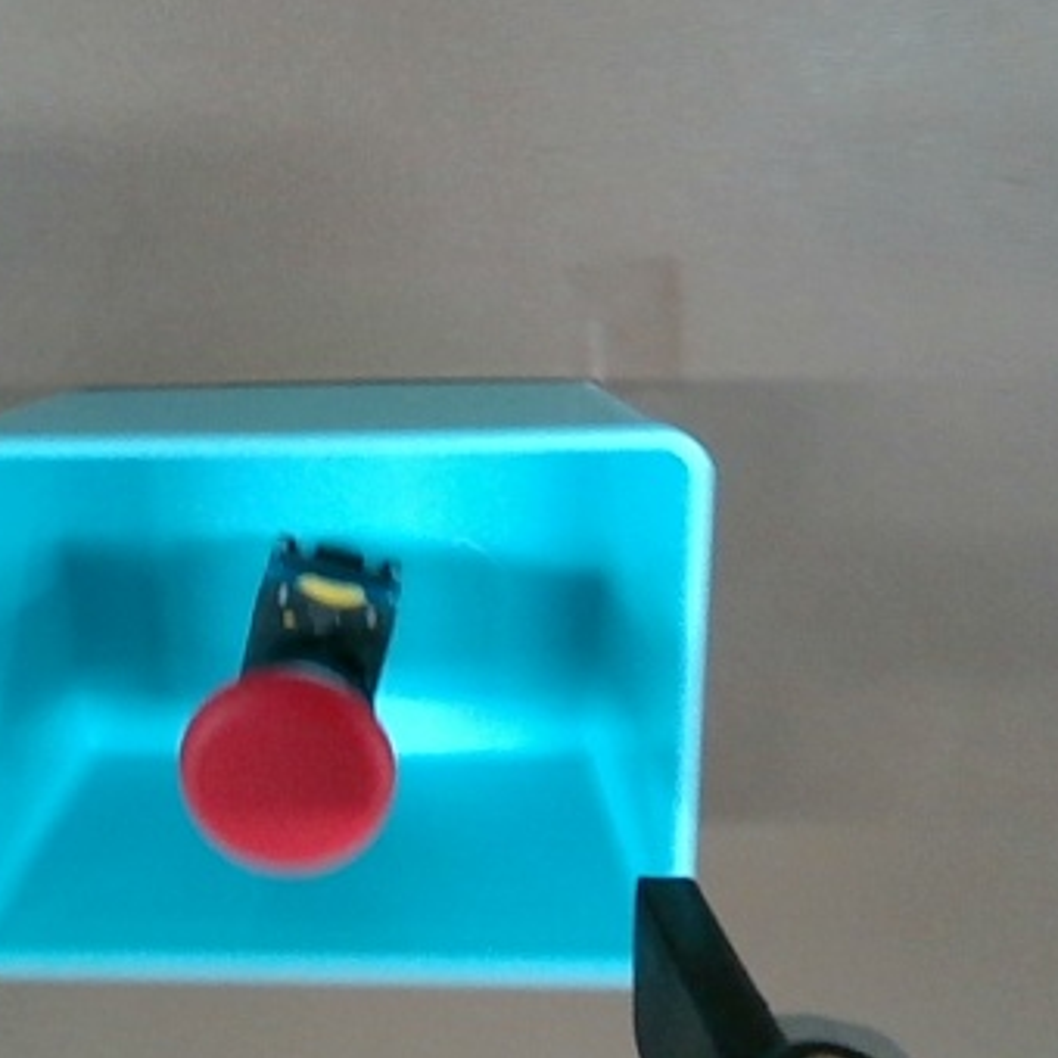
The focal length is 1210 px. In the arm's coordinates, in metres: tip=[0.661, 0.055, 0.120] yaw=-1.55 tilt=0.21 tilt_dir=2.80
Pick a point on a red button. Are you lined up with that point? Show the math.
Red button: at (287, 776)
Where the gripper would land: (320, 743)
Gap right in the image ≈ -0.005 m
Gap up in the image ≈ -0.006 m
Image right, in the arm's axes = (cos(yaw), sin(yaw)) = (cos(-1.55), sin(-1.55)) = (0.021, -1.000)
Image up, in the arm's axes = (-sin(yaw), cos(yaw)) = (1.000, 0.021)
Move = gap right · image right + gap up · image up = -0.005 · (0.021, -1.000) + (-0.006) · (1.000, 0.021) = (-0.006, 0.005) m
Goal = tip + move = (0.661, 0.055) + (-0.006, 0.005) = (0.655, 0.060) m
Length of the move = √((-0.006)² + 0.005²) = 0.008 m
Lined up (within 0.02 m)? 0.008 < 0.02, so yes
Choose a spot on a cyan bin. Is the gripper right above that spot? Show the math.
Cyan bin: at (287, 446)
Where the gripper would land: (320, 743)
Gap right in the image ≈ -0.005 m
Gap up in the image ≈ 0.050 m
Image right, in the arm's axes = (cos(yaw), sin(yaw)) = (cos(-1.55), sin(-1.55)) = (0.021, -1.000)
Image up, in the arm's axes = (-sin(yaw), cos(yaw)) = (1.000, 0.021)
Move = gap right · image right + gap up · image up = -0.005 · (0.021, -1.000) + 0.050 · (1.000, 0.021) = (0.050, 0.006) m
Goal = tip + move = (0.661, 0.055) + (0.050, 0.006) = (0.711, 0.061) m
Length of the move = √(0.050² + 0.006²) = 0.050 m
Lined up (within 0.02 m)? 0.050 ≥ 0.02, so no
